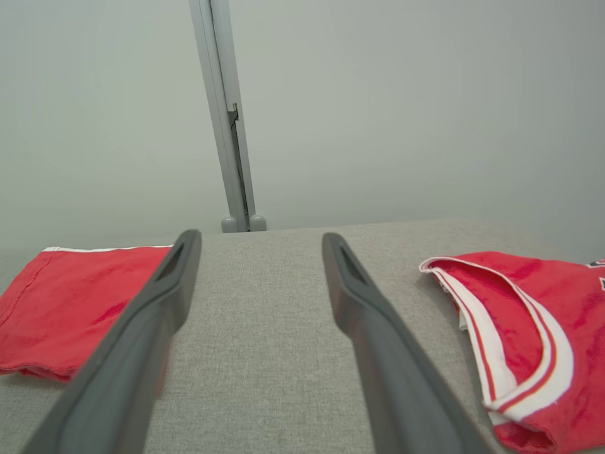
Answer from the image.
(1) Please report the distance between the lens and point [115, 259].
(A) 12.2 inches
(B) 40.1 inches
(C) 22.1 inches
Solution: A
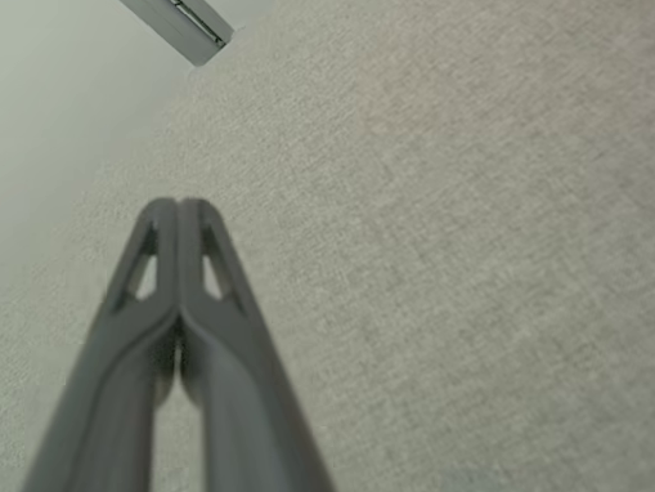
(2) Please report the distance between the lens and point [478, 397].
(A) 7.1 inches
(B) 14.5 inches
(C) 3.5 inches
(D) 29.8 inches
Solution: A
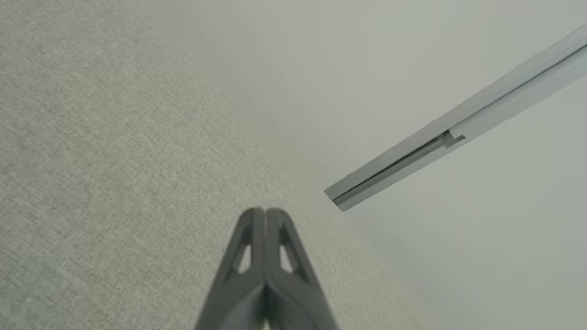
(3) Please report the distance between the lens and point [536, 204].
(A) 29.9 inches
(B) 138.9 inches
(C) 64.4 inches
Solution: A
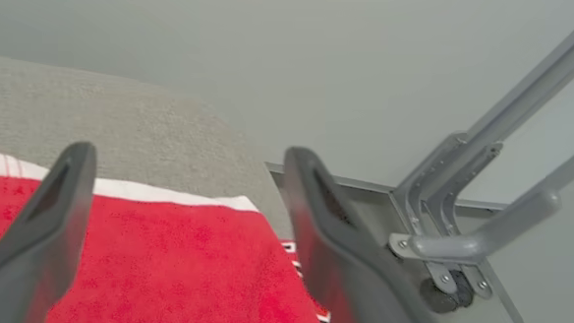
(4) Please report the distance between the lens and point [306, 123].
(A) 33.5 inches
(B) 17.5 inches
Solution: A
